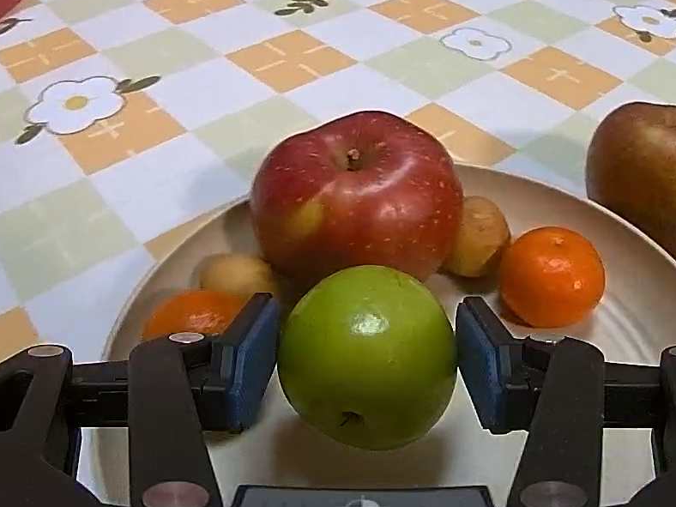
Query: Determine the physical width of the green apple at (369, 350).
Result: Around 4.2 centimeters
